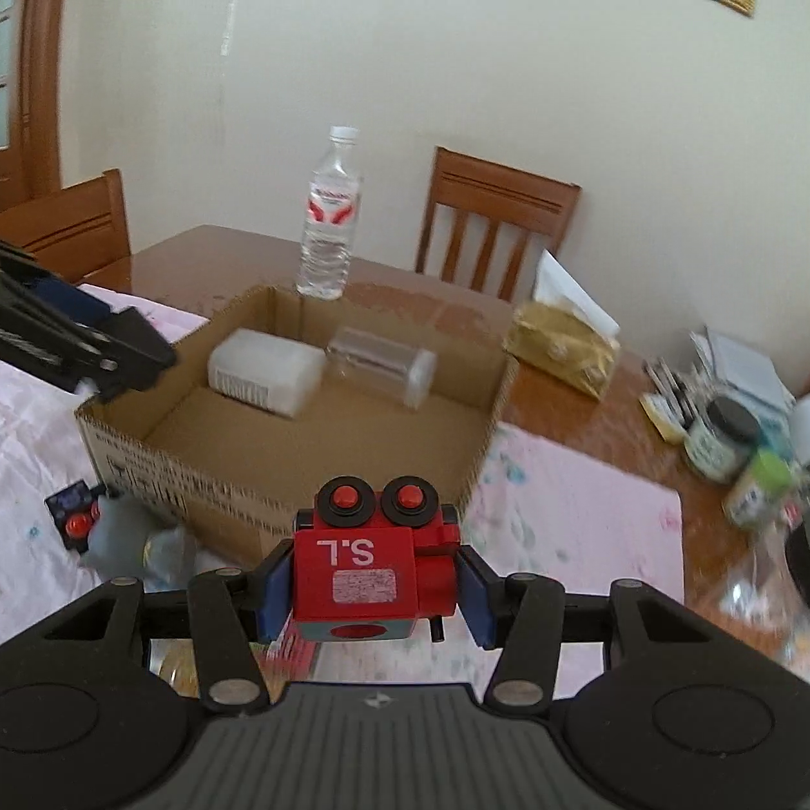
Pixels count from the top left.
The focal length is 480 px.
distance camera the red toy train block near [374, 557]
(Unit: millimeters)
The red toy train block near [374, 557] sits about 125 millimeters away.
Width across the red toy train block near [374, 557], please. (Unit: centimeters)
About 4.4 centimeters.
